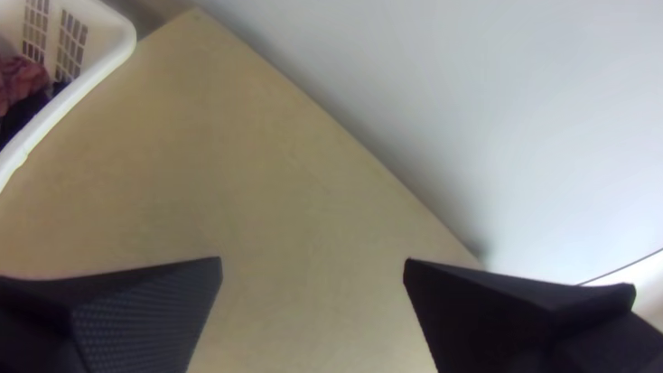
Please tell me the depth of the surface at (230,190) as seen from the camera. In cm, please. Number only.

35.9

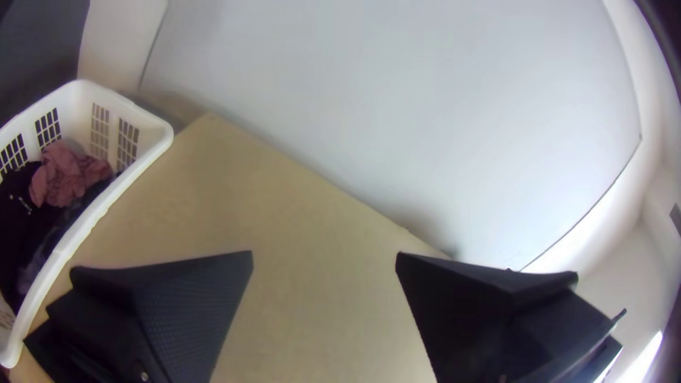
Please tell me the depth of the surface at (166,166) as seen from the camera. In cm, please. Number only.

37.1

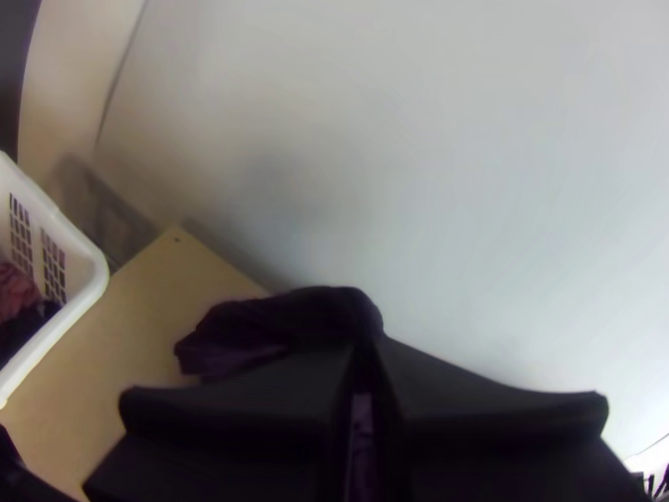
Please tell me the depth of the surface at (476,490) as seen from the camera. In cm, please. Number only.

3.2

